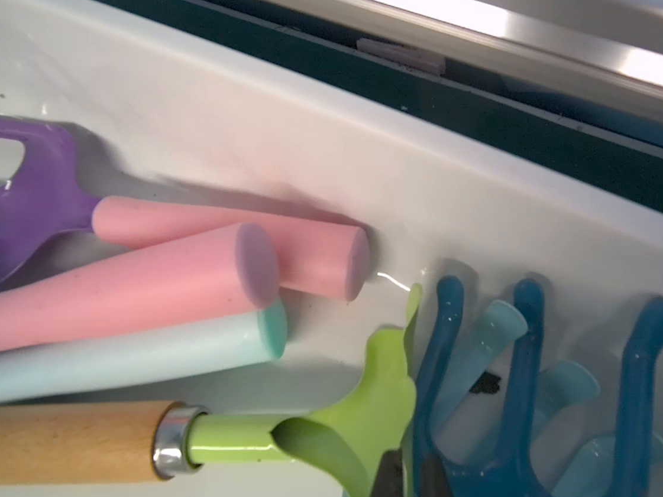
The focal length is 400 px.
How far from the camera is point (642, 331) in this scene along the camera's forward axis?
0.10 metres

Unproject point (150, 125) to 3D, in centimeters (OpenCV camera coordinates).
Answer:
(-6.5, -4.2, 16.1)

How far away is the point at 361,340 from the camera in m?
0.15

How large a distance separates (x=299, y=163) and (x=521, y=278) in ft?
0.27

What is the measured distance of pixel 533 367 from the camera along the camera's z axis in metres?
0.12

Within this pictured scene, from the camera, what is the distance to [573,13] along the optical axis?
0.12 metres

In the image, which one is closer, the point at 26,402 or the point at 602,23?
the point at 602,23

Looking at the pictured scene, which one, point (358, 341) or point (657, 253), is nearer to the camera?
point (657, 253)

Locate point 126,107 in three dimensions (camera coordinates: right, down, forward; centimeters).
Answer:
(-7.2, -4.7, 15.9)

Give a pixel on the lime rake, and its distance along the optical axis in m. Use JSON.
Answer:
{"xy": [361, 405], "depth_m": 0.113}

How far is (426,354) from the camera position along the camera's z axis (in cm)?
13.7

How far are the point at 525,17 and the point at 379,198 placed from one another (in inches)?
2.81

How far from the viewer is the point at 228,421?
0.424 feet

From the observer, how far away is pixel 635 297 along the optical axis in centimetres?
10.2

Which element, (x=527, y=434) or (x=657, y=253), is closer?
(x=657, y=253)

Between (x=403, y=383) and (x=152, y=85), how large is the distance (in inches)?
4.76

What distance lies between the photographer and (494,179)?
0.10 meters

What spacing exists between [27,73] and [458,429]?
8.04 inches
